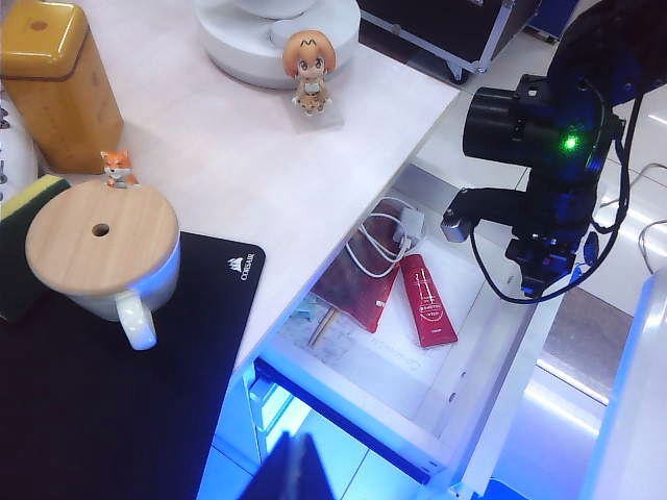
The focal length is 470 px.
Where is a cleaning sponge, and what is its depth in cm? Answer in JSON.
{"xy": [19, 243], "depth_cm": 36.6}
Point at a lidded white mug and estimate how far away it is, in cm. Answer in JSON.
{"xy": [102, 251], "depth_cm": 34.2}
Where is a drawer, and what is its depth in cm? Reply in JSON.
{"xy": [388, 367], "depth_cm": 58.3}
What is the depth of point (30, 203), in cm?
36.7
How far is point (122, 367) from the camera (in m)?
0.38
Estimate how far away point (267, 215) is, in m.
0.48
